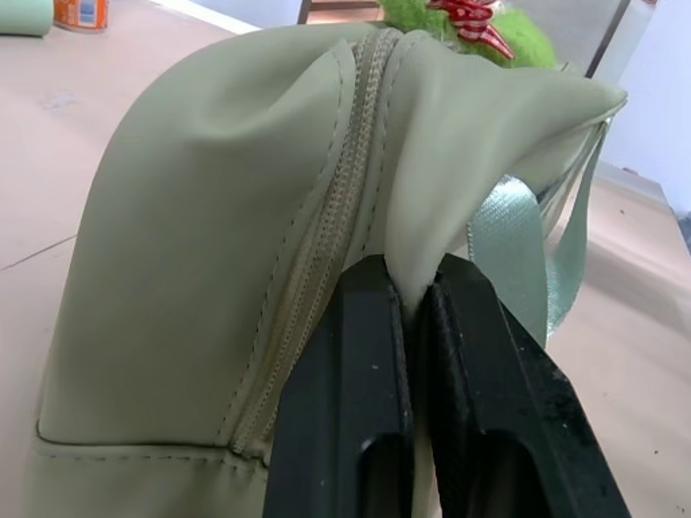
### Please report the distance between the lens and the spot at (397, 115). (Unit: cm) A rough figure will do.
10 centimetres.

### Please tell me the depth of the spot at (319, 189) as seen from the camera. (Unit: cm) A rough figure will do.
10 centimetres.

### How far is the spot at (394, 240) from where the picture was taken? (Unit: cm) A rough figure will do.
9 centimetres.

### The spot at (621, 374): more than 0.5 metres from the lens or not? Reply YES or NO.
NO.

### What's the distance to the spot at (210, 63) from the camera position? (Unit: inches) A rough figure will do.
4 inches.

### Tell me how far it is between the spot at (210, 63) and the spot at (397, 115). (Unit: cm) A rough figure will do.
4 centimetres.

